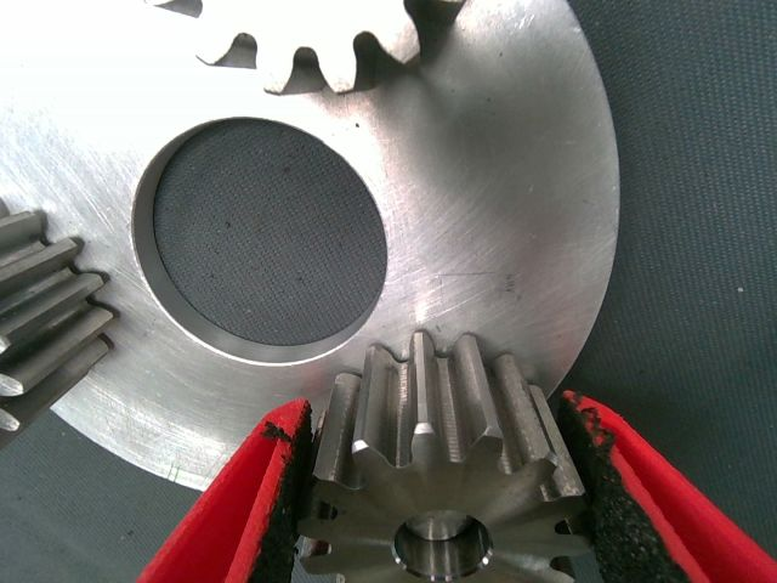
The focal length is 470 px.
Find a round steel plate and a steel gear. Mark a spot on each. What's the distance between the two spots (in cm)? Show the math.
Round steel plate: pixel (481, 151), depth ≈ 8.4 cm
Steel gear: pixel (52, 343), depth ≈ 8.5 cm
Gap in the image plane ≈ 8.6 cm
Depth gap = 8.5 − 8.4 = 0.1 cm
Straight-line distance = √(gap in the image plane² + depth gap²) = √(8.6² + 0.1²) = 8.6 cm
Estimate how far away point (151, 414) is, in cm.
11.2
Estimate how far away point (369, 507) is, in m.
0.077
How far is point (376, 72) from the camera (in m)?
0.079
